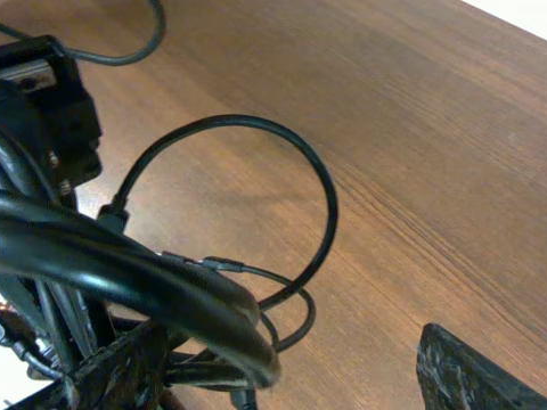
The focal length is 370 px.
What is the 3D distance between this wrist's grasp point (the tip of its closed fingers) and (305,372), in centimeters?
34.4

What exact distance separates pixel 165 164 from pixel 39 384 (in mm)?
306

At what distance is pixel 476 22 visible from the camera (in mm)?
591

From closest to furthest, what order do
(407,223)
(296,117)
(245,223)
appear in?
1. (407,223)
2. (245,223)
3. (296,117)

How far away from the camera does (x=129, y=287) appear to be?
0.239 ft

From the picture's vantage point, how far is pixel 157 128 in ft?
1.901

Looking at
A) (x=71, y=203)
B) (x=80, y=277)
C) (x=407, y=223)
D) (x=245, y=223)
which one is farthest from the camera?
(x=245, y=223)

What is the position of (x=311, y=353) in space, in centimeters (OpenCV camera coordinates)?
(4.3, 16.6, 41.0)

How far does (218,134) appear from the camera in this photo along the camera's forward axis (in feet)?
1.834

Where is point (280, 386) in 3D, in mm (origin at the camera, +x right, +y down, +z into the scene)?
(9, 197, 400)

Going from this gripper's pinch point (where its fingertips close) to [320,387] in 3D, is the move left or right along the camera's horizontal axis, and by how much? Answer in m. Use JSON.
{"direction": "right", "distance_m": 0.046}

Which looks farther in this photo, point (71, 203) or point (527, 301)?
point (527, 301)

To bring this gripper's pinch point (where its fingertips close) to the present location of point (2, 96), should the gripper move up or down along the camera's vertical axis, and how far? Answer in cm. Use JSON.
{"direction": "up", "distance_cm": 7.3}

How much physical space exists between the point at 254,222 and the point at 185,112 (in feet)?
0.737

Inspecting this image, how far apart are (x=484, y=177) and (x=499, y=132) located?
0.258ft

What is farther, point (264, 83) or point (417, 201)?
point (264, 83)

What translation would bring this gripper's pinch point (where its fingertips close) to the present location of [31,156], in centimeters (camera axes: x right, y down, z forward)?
(-8.8, -5.1, 3.6)

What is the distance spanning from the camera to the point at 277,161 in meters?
0.525

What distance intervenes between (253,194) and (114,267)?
43.4 centimetres

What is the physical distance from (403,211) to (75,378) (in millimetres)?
450

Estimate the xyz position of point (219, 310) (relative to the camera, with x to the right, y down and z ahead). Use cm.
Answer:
(-1.1, 2.2, 8.0)

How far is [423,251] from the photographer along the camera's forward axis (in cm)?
44.0

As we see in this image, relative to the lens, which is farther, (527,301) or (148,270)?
(527,301)

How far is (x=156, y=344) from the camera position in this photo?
89mm

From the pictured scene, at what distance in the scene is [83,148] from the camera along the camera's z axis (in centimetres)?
18.3

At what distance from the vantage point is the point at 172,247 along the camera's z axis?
1.609ft
